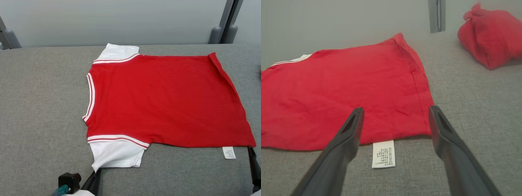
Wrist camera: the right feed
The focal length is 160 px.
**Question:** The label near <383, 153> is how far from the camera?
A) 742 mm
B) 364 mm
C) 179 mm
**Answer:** C) 179 mm

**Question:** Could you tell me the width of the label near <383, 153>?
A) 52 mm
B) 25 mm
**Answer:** B) 25 mm

